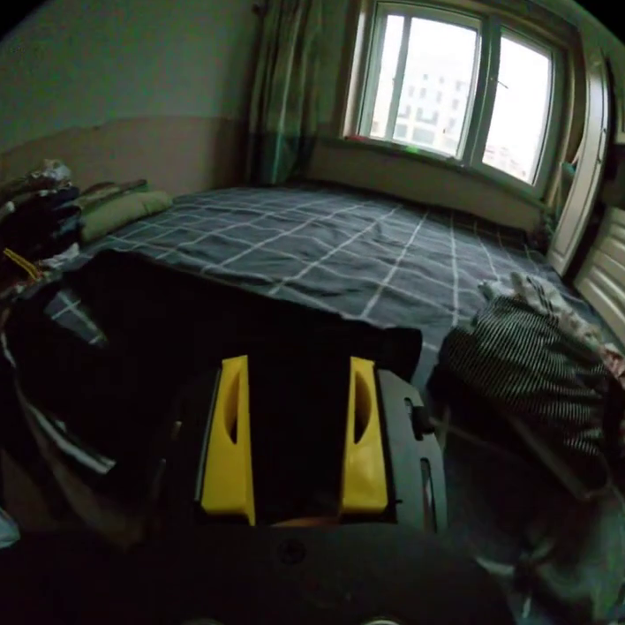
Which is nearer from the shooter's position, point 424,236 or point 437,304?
point 437,304

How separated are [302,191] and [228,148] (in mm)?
817

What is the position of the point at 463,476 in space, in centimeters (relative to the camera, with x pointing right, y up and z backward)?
(20.9, -20.9, -25.2)

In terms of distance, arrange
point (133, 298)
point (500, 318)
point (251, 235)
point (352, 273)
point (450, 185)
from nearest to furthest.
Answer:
point (500, 318)
point (133, 298)
point (352, 273)
point (251, 235)
point (450, 185)

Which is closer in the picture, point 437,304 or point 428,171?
point 437,304

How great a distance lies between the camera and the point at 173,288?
555 millimetres

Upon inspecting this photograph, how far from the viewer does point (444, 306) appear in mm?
615

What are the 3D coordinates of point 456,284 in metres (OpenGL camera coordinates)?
(0.468, 0.106, -0.746)

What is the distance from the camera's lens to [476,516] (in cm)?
20.2

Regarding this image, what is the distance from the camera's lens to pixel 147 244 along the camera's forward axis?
2.748 feet

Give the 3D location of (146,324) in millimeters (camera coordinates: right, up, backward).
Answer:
(-335, -11, -439)

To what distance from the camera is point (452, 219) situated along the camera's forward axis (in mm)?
1723

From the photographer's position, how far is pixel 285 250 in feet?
2.606

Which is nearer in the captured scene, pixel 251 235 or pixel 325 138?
pixel 251 235

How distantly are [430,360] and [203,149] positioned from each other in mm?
2169

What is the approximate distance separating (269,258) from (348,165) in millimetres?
1709

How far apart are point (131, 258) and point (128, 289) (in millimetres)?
240

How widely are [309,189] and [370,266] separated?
1.409m

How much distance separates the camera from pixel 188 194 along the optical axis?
5.566ft

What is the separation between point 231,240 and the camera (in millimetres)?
840

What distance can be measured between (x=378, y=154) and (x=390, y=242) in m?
1.327

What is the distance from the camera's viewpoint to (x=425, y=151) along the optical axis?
1.750 m

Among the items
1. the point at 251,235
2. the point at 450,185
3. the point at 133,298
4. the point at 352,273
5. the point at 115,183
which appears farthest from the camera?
the point at 450,185
